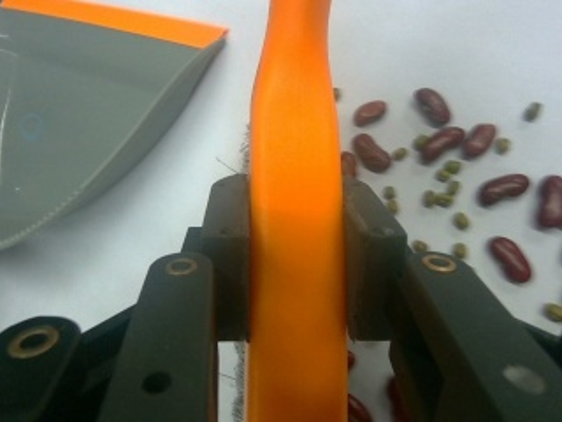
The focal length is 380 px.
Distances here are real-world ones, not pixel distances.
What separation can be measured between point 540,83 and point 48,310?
0.229m

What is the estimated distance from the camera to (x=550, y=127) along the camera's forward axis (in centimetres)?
13.4

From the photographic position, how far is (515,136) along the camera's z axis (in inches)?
5.38

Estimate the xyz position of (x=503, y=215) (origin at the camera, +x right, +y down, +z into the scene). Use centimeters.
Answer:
(7.4, 0.1, 13.2)

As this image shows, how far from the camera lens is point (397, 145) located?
0.486 feet

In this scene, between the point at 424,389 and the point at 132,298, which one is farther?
the point at 132,298

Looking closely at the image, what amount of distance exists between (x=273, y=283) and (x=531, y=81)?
0.123m

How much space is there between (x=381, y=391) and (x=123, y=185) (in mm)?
143

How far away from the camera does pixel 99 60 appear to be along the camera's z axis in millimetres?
200

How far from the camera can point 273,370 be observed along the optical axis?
3.15 inches

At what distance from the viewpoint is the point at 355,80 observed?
0.159 meters

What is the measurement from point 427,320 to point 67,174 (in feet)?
0.623

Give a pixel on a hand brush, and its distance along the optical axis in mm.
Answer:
(295, 176), 80 mm

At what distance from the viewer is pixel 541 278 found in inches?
4.91

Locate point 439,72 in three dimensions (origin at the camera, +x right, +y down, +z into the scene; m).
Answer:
(0.061, -0.053, 0.150)

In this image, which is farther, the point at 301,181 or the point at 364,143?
the point at 364,143

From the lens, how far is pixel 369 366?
133 millimetres

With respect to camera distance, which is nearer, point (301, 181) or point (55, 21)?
point (301, 181)
